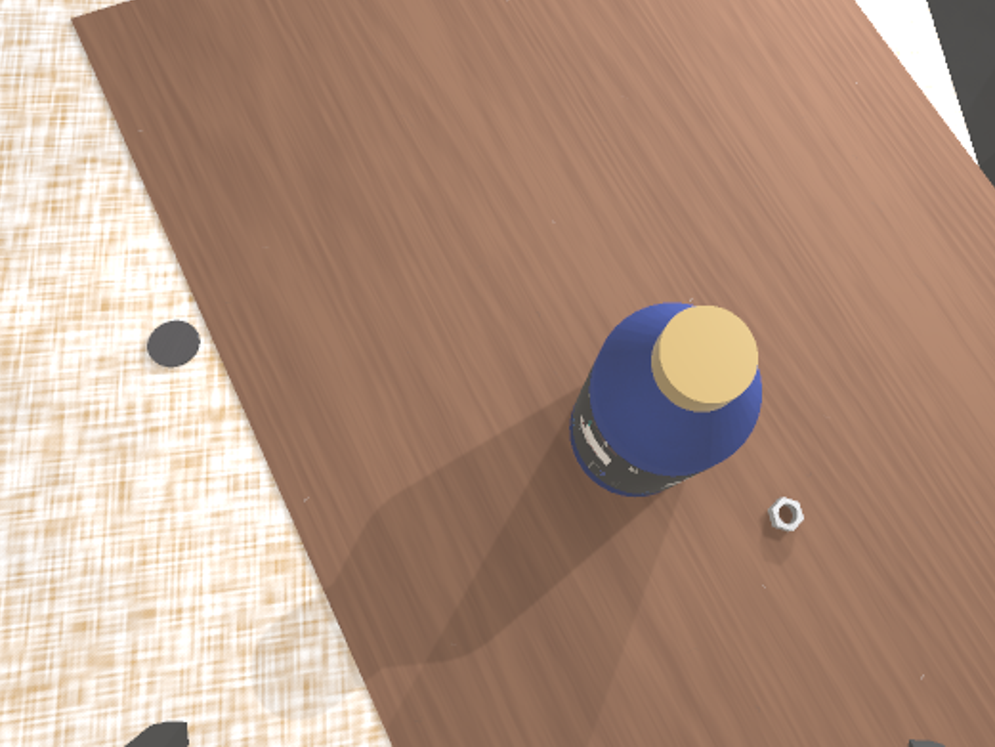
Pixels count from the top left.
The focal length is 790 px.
To be level with the nut, the gripper must still advance 232mm.
To reach the coin, the hand has to go left.
To grasp the surface at (759, 614), the jaws have to slide right.
